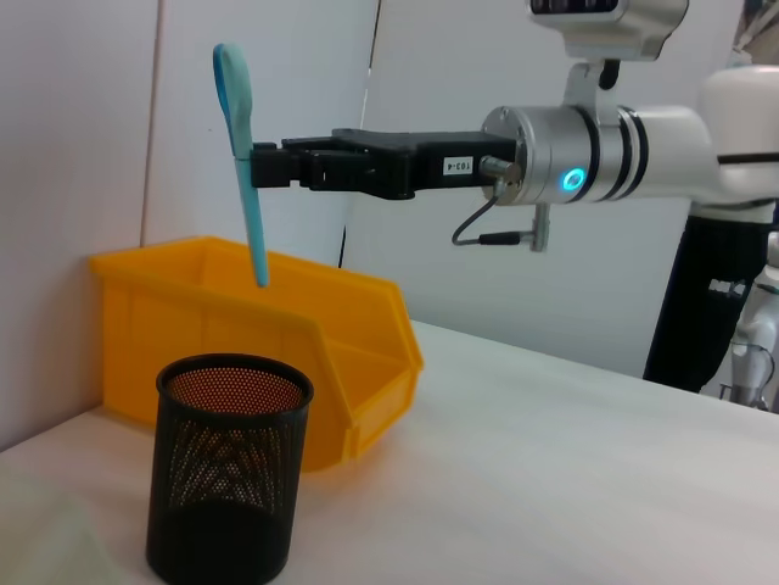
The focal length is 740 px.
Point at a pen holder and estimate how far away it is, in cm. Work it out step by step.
Pixel: (229, 471)
Edge pixels: (152, 465), (300, 475)
Span in pixels = sqrt((300 - 152)**2 + (475 - 465)**2) = 148 px
Physical span ~ 7.7 cm
Depth = focal length * physical span / span in pixels = 740 * 7.7 / 148 = 38.5 cm
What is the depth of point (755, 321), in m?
1.81
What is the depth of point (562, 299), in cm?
89.9
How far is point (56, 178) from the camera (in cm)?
48.4
